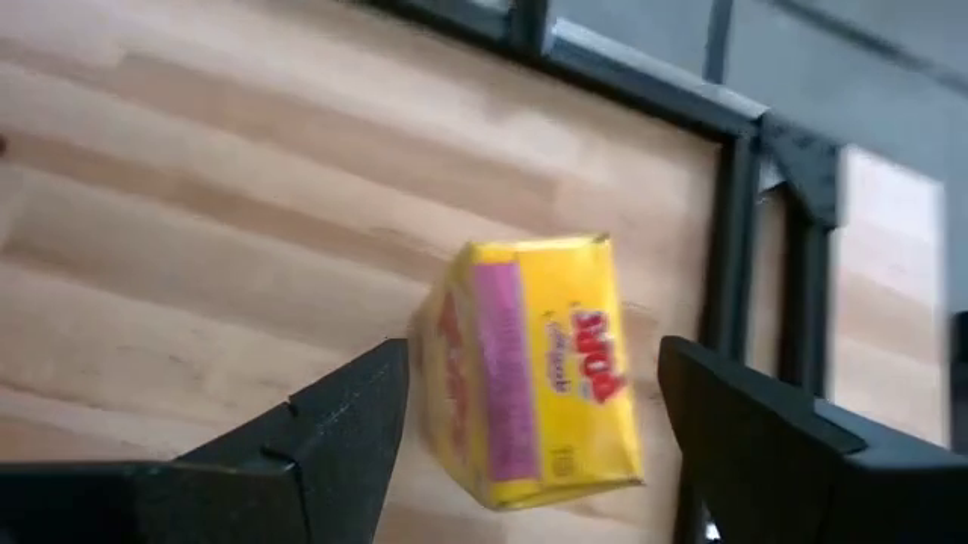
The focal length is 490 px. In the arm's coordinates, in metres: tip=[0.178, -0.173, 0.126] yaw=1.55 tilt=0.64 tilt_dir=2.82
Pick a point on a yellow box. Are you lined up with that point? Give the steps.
Yellow box: pixel (516, 334)
Going straight down, the gripper lands at: (515, 362)
Gap right in the picture ~ 0.000 m
Gap up in the picture ~ 0.007 m
Picture right, in the arm's axes = (cos(yaw), sin(yaw)) = (cos(1.55), sin(1.55)) = (0.021, 1.000)
Picture up, in the arm's axes = (-sin(yaw), cos(yaw)) = (-1.000, 0.021)
Move = gap right * picture right + gap up * picture up = 0.000 * (0.021, 1.000) + 0.007 * (-1.000, 0.021) = (-0.007, 0.000) m
Goal = tip + move = (0.178, -0.173) + (-0.007, 0.000) = (0.171, -0.173) m
Length of the move = sqrt((-0.007)**2 + 0.000**2) = 0.007 m
Lined up (within 0.02 m)? 0.007 < 0.02, so yes
